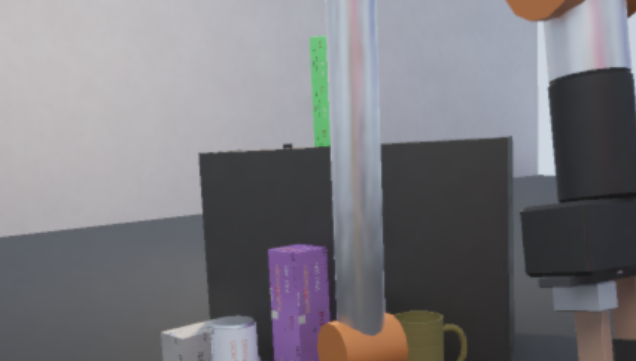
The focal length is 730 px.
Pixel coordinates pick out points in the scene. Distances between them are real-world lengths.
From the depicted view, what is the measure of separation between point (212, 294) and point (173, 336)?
0.136m

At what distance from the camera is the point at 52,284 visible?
2168 millimetres

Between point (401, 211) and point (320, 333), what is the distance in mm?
487

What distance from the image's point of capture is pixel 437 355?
43.72 inches

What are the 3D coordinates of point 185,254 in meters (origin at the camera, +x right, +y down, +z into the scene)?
(-0.488, 0.271, 2.655)

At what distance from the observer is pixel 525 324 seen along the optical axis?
148.1 cm

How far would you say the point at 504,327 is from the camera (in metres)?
1.177

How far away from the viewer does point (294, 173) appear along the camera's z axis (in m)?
1.263

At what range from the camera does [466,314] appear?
1193mm

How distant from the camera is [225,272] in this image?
1314 mm

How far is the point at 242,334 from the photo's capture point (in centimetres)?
112.8

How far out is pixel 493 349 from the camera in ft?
3.884

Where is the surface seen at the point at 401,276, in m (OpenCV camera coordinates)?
(0.138, 0.161, 1.220)

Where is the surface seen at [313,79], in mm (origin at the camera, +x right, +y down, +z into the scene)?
(-10, -176, 1323)
